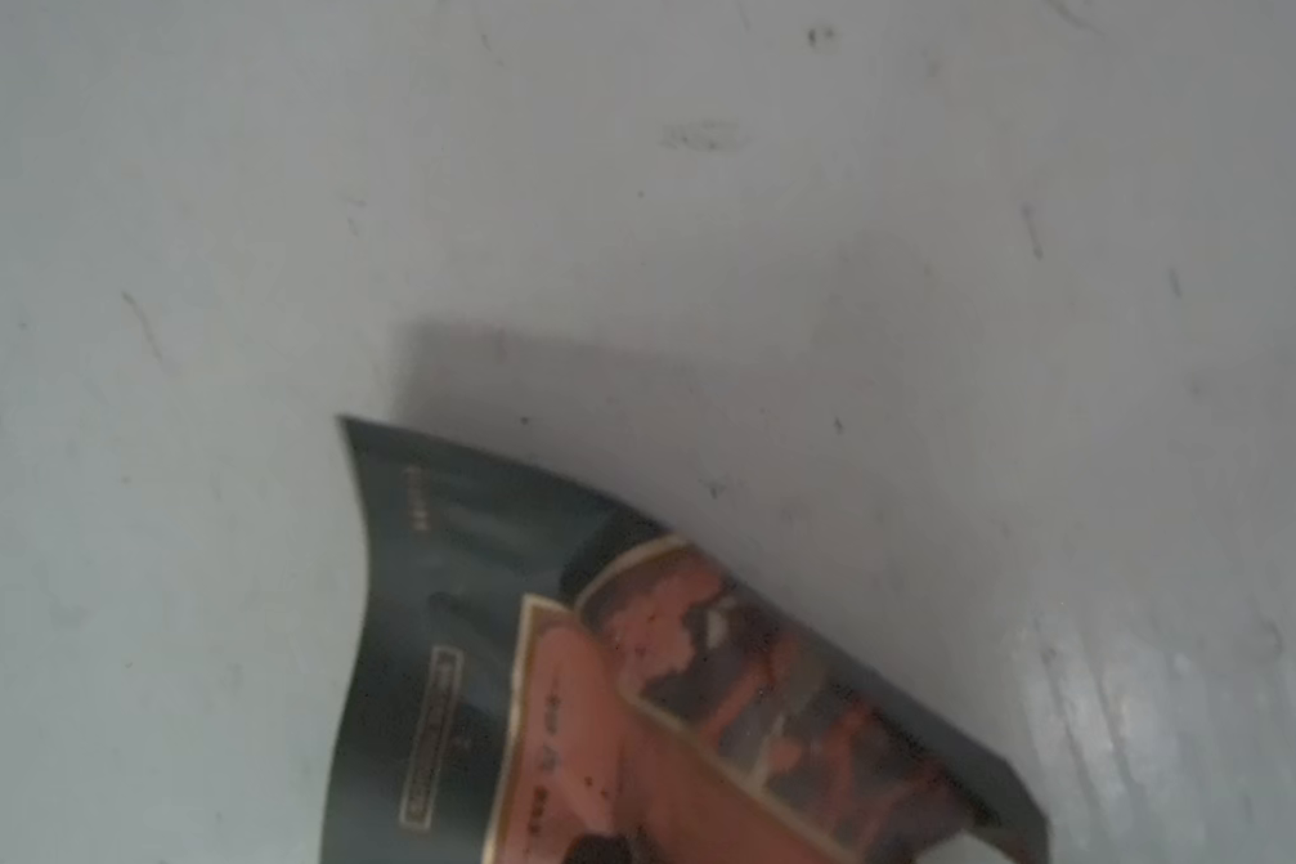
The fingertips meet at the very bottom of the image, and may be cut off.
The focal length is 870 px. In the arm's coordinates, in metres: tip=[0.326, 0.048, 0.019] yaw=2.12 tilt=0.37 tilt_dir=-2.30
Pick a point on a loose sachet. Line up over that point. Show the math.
Loose sachet: pixel (586, 697)
Where the gripper would land: (688, 854)
Gap right in the image ≈ -0.010 m
Gap up in the image ≈ 0.020 m
Image right, in the arm's axes = (cos(yaw), sin(yaw)) = (cos(2.12), sin(2.12)) = (-0.522, 0.853)
Image up, in the arm's axes = (-sin(yaw), cos(yaw)) = (-0.853, -0.522)
Move = gap right × image right + gap up × image up = -0.010 × (-0.522, 0.853) + 0.020 × (-0.853, -0.522) = (-0.012, -0.019) m
New position = tip + move = (0.326, 0.048) + (-0.012, -0.019) = (0.314, 0.029) m
Length of the move = √((-0.012)² + (-0.019)²) = 0.022 m
Lined up to begin with (within 0.02 m)? 0.022 ≥ 0.02, so no
